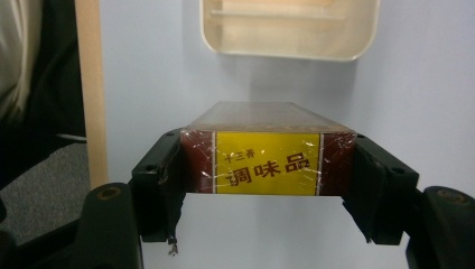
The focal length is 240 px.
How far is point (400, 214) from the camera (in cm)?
6.5
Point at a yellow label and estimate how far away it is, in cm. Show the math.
Location: (266, 163)
Edges: (215, 162), (317, 164)
Size in the image = √((317 - 215)² + (164 - 162)²) = 102 px
Physical size ≈ 3.1 cm
Depth = focal length × physical size / size in the image = 240 × 3.1 / 102 = 7.3 cm
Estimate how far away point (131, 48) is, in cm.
27.4
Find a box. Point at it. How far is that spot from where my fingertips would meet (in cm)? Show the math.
Where the fingertips would meet: at (256, 148), depth ≈ 11.2 cm
Box: at (264, 148), depth ≈ 7.2 cm
Ahead = object depth - fingertip depth = 7.2 - 11.2 = -4.0 cm
Right of the fingertips ≈ -0.1 cm
Down from the fingertips ≈ -0.2 cm
Total distance = √(ahead² + right² + down²) = √((-4.0)² + (-0.1)² + (-0.2)²) = 4.0 cm
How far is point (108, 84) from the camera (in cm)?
28.2
